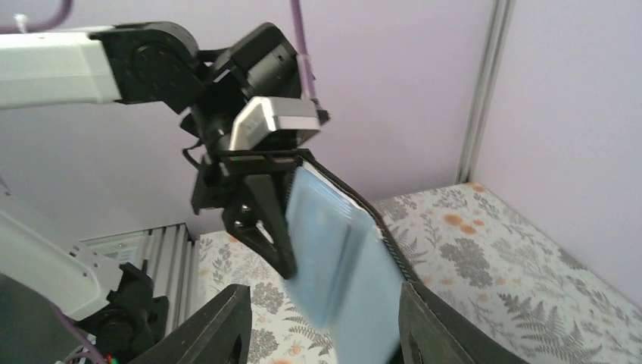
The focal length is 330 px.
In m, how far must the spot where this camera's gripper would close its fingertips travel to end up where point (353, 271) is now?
0.107

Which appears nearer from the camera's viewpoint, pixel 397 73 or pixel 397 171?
pixel 397 73

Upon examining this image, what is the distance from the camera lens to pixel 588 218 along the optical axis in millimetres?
583

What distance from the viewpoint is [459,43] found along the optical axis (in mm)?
688

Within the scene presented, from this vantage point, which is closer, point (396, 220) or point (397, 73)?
point (397, 73)

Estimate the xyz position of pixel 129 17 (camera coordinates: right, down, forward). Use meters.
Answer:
(-0.310, -0.267, 0.515)

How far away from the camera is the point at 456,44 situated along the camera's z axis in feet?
2.255

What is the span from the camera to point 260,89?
0.285 metres

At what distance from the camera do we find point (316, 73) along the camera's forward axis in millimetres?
642

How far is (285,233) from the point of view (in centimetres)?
24.0

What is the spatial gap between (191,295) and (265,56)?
1.538ft

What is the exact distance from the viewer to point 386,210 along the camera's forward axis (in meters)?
0.770

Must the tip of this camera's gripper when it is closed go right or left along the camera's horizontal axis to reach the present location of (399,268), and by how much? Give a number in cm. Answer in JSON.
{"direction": "right", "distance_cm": 3.8}

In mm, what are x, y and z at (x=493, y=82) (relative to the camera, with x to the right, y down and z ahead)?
(389, -233, 734)

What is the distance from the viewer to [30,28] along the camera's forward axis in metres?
0.268

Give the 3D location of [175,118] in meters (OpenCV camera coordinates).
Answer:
(-0.283, -0.127, 0.621)

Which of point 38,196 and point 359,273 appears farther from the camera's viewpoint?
point 38,196

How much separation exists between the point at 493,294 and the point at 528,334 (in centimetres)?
7.8

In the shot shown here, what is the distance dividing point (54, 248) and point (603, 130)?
0.788m

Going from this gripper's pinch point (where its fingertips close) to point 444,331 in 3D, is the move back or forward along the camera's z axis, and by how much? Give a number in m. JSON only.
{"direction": "back", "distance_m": 0.031}

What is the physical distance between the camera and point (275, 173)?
258mm

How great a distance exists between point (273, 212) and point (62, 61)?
7.93 inches

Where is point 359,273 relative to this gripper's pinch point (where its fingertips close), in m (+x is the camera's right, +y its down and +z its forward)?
(0.021, 0.019, 0.100)

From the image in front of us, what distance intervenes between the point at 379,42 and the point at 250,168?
0.507 meters

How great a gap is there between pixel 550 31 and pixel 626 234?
37.3 cm

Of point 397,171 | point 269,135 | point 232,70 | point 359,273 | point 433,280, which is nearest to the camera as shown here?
point 359,273

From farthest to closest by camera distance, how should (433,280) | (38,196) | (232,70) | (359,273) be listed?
(38,196)
(433,280)
(232,70)
(359,273)
